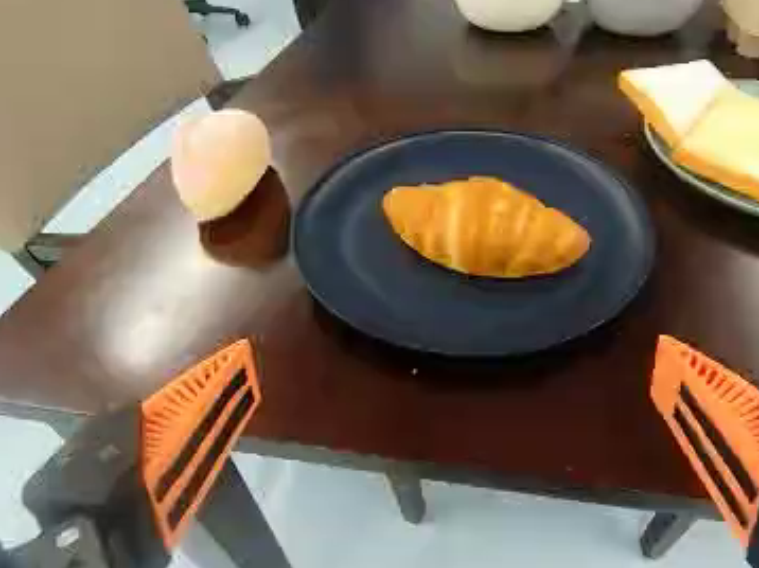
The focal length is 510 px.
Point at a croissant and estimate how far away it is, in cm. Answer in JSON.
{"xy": [490, 232], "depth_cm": 31.9}
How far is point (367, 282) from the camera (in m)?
0.332
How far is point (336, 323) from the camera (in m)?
0.314
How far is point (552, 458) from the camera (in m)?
0.248
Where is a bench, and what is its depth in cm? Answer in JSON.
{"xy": [107, 312], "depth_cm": 31.9}
